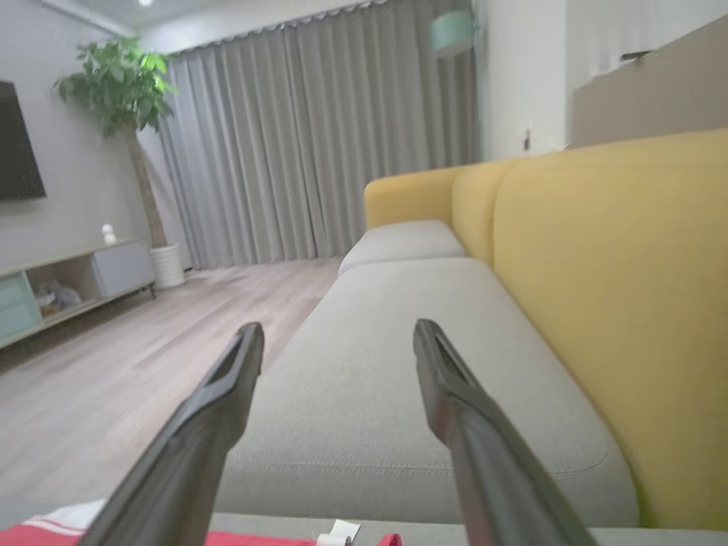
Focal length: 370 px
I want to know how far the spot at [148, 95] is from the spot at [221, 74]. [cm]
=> 87.7 centimetres
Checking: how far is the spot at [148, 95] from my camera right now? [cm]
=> 274.2 centimetres
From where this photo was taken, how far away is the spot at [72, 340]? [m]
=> 2.064 metres
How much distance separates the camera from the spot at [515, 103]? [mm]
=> 2154 millimetres
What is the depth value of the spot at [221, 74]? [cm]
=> 341.5 centimetres
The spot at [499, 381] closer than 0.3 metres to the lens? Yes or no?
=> No
